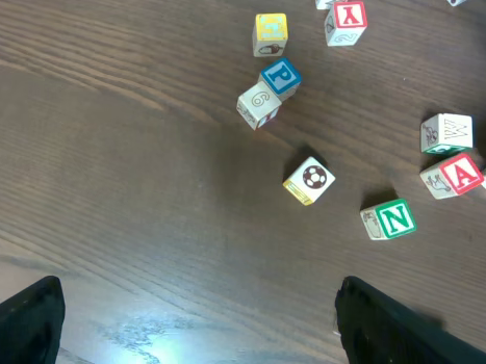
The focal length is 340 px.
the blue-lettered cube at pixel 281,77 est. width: 1.4 in
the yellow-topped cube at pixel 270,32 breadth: 1.3 in
